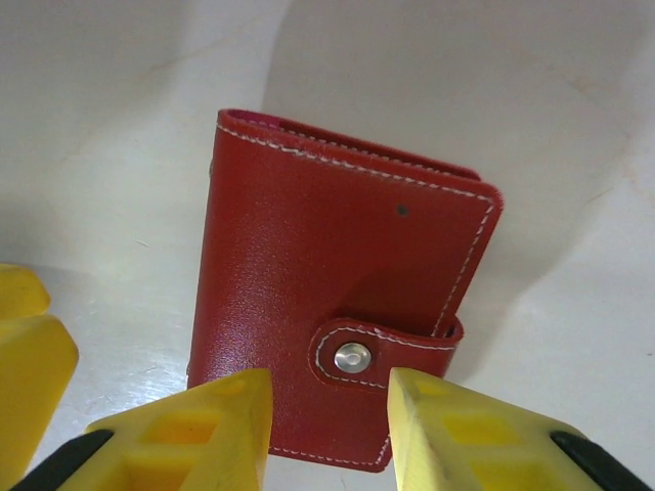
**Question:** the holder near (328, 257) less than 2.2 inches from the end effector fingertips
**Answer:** Yes.

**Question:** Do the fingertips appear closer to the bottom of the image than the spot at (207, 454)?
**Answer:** No.

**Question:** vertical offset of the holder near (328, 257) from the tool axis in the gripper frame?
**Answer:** Up: 1.0 inches.

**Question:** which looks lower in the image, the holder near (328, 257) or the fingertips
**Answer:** The fingertips.

